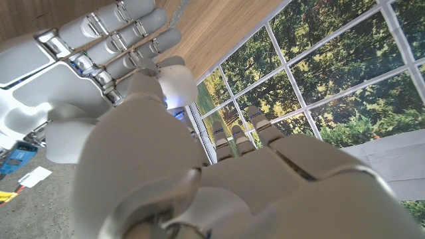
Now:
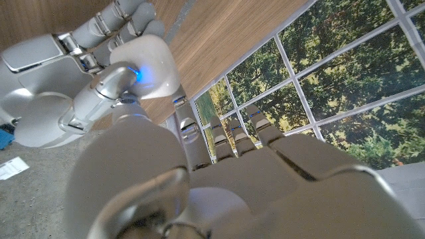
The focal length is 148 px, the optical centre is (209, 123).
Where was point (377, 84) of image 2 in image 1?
[360, 69]
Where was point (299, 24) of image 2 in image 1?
[289, 12]
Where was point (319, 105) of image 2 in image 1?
[309, 90]
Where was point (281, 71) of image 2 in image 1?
[273, 59]
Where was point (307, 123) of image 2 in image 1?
[299, 107]
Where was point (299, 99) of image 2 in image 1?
[291, 86]
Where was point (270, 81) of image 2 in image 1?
[263, 69]
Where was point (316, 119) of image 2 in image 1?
[307, 103]
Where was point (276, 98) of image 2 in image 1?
[270, 86]
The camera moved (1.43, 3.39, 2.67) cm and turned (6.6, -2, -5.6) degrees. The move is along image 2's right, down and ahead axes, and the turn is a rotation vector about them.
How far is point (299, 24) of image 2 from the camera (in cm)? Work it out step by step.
Match in image 1: (289, 12)
Lens distortion: small, but non-square pixels can throw off triangulation
Depth by eye ≈ 38.1 cm
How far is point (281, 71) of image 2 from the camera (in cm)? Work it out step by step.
Match in image 1: (273, 59)
Lens distortion: small, but non-square pixels can throw off triangulation
Depth by eye ≈ 42.3 cm
